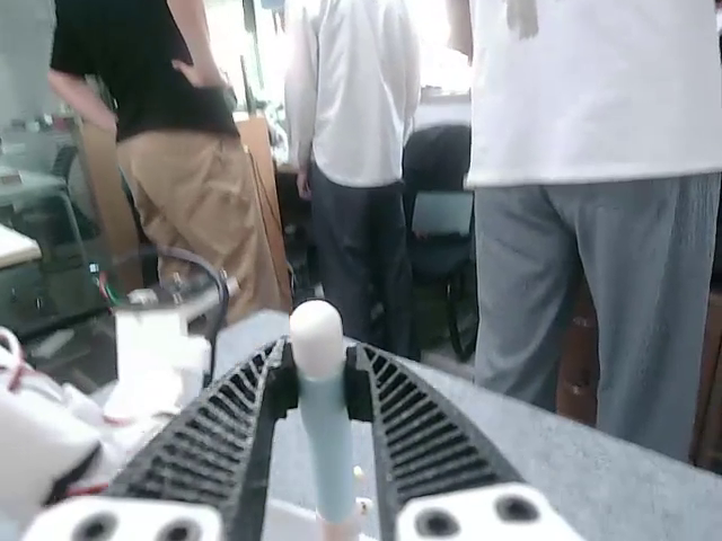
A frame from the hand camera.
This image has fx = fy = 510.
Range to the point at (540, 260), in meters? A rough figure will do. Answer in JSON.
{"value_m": 0.74}
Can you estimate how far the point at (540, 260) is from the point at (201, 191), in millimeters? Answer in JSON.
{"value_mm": 782}
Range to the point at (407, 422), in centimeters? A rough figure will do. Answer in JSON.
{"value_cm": 10}
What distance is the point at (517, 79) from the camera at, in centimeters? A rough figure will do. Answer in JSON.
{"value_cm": 63}
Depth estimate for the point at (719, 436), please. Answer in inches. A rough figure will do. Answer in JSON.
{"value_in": 46}
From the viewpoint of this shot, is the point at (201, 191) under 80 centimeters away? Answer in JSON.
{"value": false}
